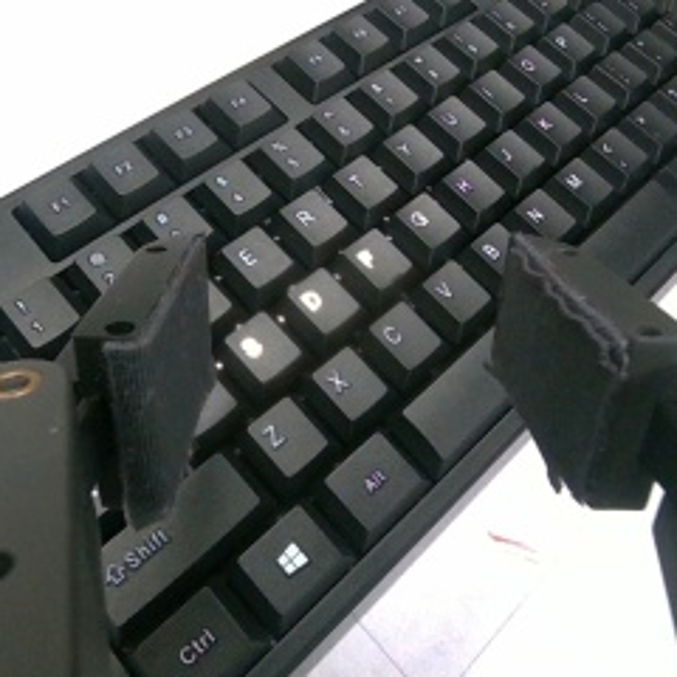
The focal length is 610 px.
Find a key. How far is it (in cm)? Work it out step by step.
Location: (294, 562)
Endpoints: (251, 605), (323, 534)
Span in the image = √((323 − 251)² + (605 − 534)²) = 101 px
Actual span ≈ 2.0 cm
Distance = focal length × actual span / span in the image = 610 × 2.0 / 101 = 12.1 cm
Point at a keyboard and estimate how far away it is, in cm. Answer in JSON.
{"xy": [447, 125], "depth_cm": 17.5}
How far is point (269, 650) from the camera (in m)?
0.12
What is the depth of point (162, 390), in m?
0.09
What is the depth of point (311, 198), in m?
0.16
